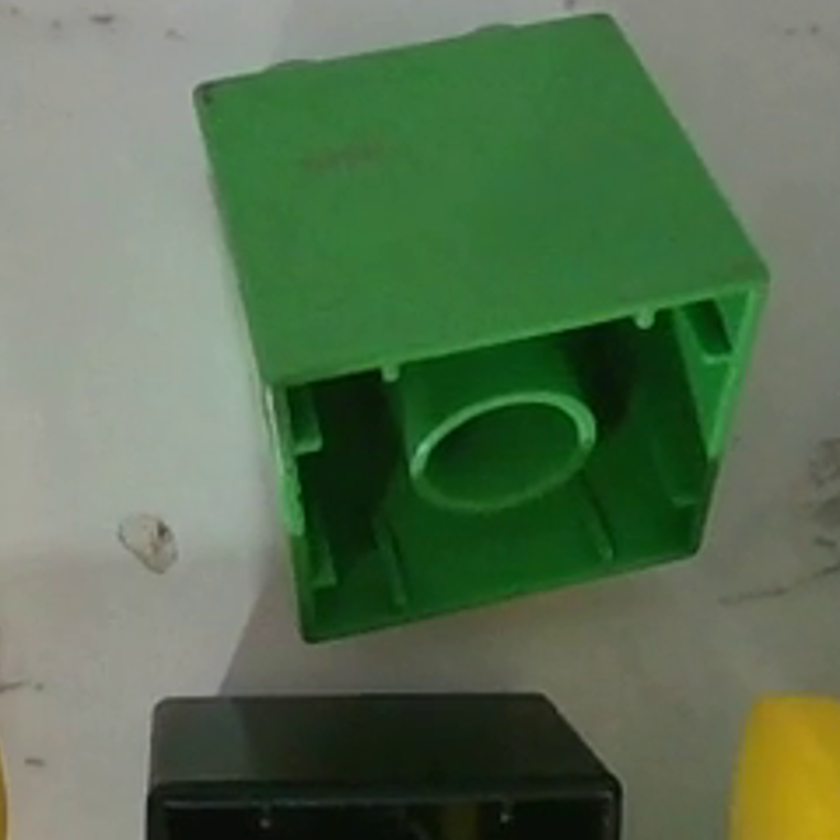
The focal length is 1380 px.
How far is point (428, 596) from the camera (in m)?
0.102
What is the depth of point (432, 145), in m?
0.093
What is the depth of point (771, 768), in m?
0.088
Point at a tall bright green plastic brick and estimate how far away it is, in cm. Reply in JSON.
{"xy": [495, 271], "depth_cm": 8.4}
